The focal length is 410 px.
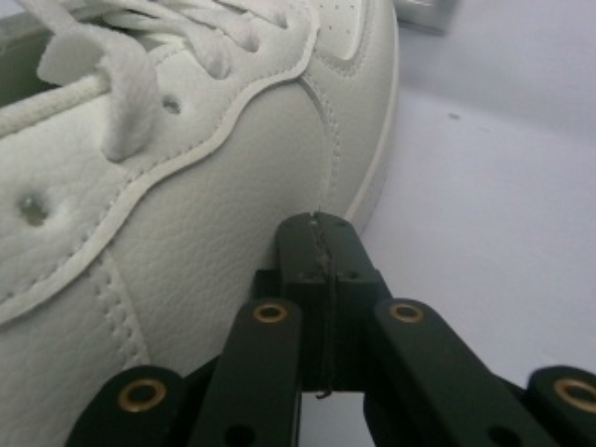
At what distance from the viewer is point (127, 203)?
69 mm

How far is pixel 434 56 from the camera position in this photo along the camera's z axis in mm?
195

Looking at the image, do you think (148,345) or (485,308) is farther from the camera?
(485,308)

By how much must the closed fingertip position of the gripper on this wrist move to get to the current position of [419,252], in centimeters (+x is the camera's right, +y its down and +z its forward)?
(4.2, 0.4, 4.1)

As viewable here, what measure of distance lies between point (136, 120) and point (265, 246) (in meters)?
0.04

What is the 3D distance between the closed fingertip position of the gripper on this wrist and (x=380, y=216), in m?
0.06

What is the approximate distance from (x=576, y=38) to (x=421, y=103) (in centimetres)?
8.7

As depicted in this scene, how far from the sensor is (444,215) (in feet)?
0.53

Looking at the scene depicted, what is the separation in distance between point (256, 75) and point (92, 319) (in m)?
0.06

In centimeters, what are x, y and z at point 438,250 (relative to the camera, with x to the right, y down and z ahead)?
(5.2, 1.0, 15.4)

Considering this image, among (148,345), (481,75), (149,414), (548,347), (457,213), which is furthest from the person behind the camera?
(481,75)

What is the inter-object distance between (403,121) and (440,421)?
0.15m

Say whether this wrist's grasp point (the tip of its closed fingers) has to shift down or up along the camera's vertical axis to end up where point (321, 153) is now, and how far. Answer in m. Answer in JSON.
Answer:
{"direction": "up", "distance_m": 0.027}

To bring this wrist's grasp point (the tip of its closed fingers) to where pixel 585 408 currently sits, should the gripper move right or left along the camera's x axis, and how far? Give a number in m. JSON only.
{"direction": "right", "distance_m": 0.034}

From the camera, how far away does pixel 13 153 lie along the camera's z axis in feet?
0.20

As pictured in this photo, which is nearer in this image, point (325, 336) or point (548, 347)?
point (325, 336)

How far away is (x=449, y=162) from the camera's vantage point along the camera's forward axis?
17.0cm

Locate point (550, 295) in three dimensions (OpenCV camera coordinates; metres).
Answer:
(0.089, 0.025, 0.147)

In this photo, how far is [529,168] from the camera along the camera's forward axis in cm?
16.9

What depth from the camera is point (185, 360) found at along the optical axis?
0.08 metres

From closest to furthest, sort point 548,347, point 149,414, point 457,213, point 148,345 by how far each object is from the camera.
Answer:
1. point 149,414
2. point 148,345
3. point 548,347
4. point 457,213

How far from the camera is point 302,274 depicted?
3.13 inches

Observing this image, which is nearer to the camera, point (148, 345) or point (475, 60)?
point (148, 345)

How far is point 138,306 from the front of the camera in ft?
0.23

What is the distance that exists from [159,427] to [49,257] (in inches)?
1.22

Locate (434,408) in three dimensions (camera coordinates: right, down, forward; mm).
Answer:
(17, 23, 52)

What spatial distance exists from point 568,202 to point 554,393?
131 millimetres
